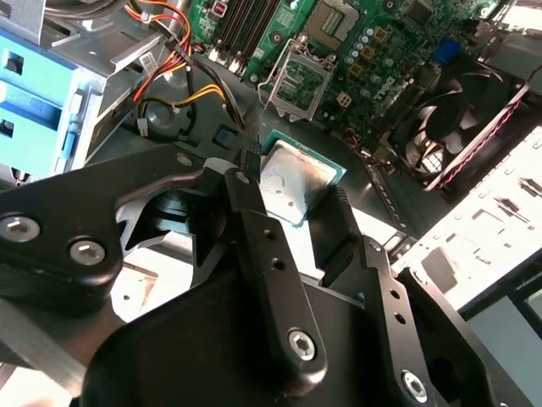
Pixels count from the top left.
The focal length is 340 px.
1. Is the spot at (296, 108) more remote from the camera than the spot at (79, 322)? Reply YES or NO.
YES.
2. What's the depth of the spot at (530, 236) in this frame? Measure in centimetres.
48.6
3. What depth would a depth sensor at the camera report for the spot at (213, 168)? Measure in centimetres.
12.2
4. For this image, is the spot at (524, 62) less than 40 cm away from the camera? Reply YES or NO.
YES.
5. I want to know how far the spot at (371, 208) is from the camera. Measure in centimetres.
27.9
